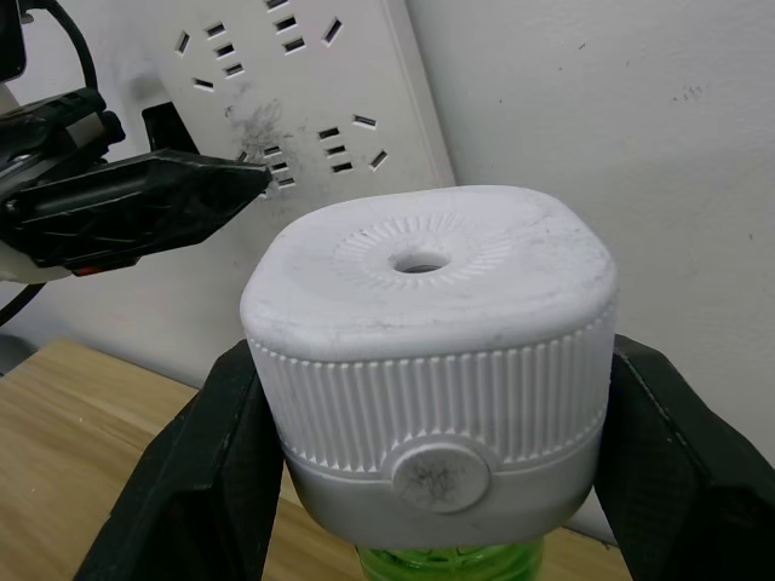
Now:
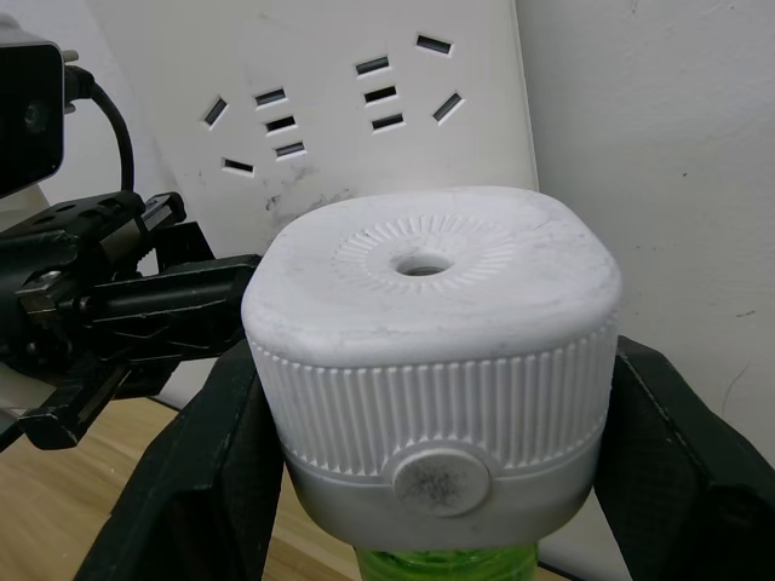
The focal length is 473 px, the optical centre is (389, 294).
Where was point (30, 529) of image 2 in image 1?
[0, 469]
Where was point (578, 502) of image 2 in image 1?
on the gripper
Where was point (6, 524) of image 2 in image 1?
out of view
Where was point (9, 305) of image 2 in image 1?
out of view
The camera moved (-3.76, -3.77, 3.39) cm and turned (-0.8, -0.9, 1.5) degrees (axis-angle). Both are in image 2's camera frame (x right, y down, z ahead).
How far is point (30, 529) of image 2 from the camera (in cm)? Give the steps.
In image 1: (0, 469)
Lens distortion: small
Corrected for the turn = (0, 469) rotated by (0.8, 0.9, -1.5) degrees = (19, 469)
Shift in y = 469 - 529 = -60 px
Pixels from centre = 469 - 294 = 175 px
Depth = (focal length × move down - pixels from centre × move ahead) / shift = (473 × (-3.77) - 175 × 3.39) / (-60) = (-1783.21 - 593.25) / (-60) = -2376.46 / (-60) = 39.6 cm
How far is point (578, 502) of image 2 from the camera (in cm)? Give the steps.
In image 1: it moves with the camera, so can't triangulate
Estimated depth ≈ 7.2 cm
